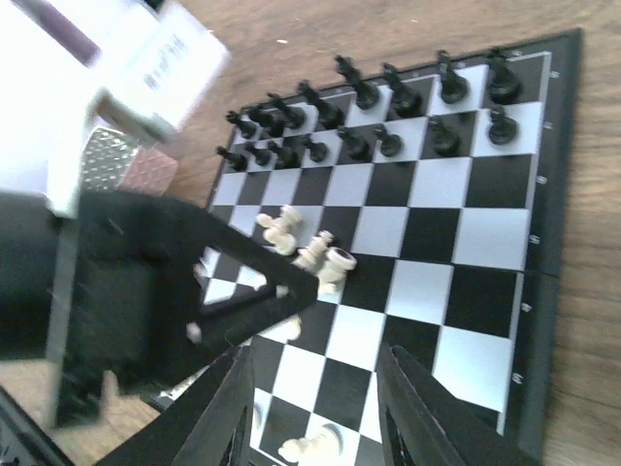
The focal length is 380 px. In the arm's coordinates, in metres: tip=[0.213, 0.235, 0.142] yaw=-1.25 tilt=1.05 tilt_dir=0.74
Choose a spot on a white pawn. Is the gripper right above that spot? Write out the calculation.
White pawn: at (340, 262)
Spot straight below the gripper: (454, 397)
Gap right in the picture ≈ -0.049 m
Gap up in the picture ≈ 0.075 m
Picture right, in the arm's axes = (cos(yaw), sin(yaw)) = (cos(-1.25), sin(-1.25)) = (0.315, -0.949)
Picture up, in the arm's axes = (-sin(yaw), cos(yaw)) = (0.949, 0.315)
Move = gap right × picture right + gap up × picture up = -0.049 × (0.315, -0.949) + 0.075 × (0.949, 0.315) = (0.056, 0.070) m
New position = tip + move = (0.213, 0.235) + (0.056, 0.070) = (0.269, 0.305) m
Distance to move = √(0.056² + 0.070²) = 0.090 m
Lined up (within 0.02 m)? 0.090 ≥ 0.02, so no
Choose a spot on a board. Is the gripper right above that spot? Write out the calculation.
Board: at (453, 238)
Spot straight below the gripper: (454, 397)
Gap right in the picture ≈ 0.014 m
Gap up in the picture ≈ 0.079 m
Picture right, in the arm's axes = (cos(yaw), sin(yaw)) = (cos(-1.25), sin(-1.25)) = (0.315, -0.949)
Picture up, in the arm's axes = (-sin(yaw), cos(yaw)) = (0.949, 0.315)
Move = gap right × picture right + gap up × picture up = 0.014 × (0.315, -0.949) + 0.079 × (0.949, 0.315) = (0.079, 0.012) m
New position = tip + move = (0.213, 0.235) + (0.079, 0.012) = (0.292, 0.247) m
Distance to move = √(0.079² + 0.012²) = 0.080 m
Lined up (within 0.02 m)? 0.080 ≥ 0.02, so no
